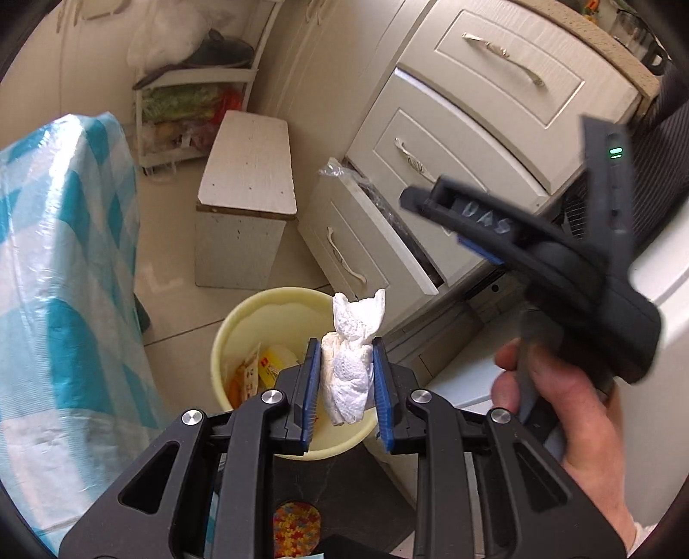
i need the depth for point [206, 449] Depth: 56 mm.
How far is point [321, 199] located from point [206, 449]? Roughly 532 mm in a straight line.
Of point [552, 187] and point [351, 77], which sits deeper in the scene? Farther: point [351, 77]
